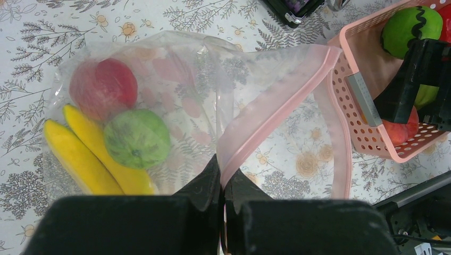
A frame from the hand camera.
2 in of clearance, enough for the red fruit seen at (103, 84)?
no
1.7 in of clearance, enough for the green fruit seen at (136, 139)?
no
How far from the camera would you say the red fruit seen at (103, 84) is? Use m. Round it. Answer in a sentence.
The distance from the camera to the red fruit seen at (103, 84) is 0.26 m.
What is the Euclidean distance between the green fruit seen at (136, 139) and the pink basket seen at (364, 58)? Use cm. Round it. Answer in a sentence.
A straight line from the green fruit seen at (136, 139) to the pink basket seen at (364, 58) would be 41 cm long.
